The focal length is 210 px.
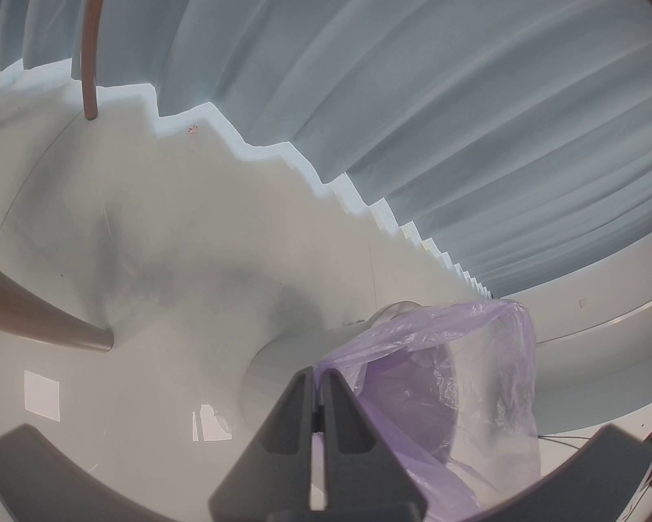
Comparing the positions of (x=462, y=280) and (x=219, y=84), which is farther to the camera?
(x=462, y=280)

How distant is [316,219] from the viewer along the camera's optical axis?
20.76 inches

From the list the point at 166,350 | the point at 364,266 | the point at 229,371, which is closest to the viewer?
the point at 166,350

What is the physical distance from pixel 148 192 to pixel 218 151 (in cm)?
18.0

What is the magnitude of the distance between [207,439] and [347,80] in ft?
2.27

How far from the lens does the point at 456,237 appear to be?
0.93 meters

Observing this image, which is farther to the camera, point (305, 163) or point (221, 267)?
point (305, 163)

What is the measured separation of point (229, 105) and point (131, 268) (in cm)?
40.9

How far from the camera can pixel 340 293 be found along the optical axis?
51.1 cm

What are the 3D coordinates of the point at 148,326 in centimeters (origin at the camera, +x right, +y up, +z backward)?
(-24.9, -9.3, -23.5)

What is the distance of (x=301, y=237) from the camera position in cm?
47.7

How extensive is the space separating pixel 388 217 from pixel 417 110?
1.449 feet

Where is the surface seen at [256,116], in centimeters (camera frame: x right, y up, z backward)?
(-14.9, 32.0, -40.0)

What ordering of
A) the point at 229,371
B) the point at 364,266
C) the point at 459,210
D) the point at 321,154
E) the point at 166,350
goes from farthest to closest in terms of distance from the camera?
the point at 459,210, the point at 364,266, the point at 321,154, the point at 229,371, the point at 166,350

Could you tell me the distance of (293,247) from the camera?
0.46 metres

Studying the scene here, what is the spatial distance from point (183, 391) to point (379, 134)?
60.8 centimetres

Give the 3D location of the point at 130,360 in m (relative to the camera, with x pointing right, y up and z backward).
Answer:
(-0.263, -0.137, -0.203)

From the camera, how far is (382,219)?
758mm

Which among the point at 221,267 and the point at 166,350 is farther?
the point at 221,267

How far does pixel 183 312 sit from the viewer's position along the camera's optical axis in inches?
10.82

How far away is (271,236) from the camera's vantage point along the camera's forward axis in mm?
424

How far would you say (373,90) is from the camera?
0.36 m

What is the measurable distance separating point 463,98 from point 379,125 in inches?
9.01
